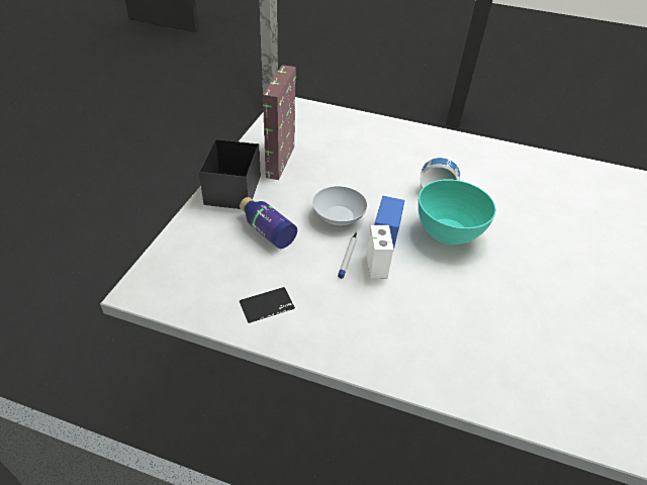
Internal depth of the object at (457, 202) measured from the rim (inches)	3
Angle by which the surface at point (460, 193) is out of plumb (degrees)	15
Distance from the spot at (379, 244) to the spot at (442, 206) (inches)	9
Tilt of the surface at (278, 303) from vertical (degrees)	90
